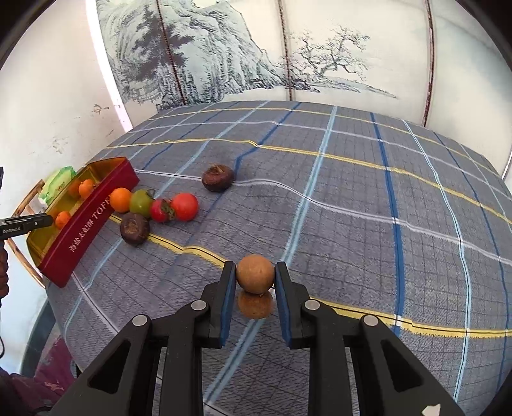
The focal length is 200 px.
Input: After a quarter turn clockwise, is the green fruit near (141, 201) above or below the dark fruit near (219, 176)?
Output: above
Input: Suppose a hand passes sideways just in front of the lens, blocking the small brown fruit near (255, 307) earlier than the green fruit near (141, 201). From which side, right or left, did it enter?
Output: right
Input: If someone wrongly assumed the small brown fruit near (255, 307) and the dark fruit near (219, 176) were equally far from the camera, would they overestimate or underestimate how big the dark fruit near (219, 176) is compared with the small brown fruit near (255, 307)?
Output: underestimate
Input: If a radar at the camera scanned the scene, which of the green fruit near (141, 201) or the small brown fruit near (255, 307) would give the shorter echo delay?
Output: the small brown fruit
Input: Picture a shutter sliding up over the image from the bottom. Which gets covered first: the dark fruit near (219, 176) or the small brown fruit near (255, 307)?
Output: the small brown fruit
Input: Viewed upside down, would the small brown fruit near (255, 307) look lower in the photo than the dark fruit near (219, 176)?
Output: no
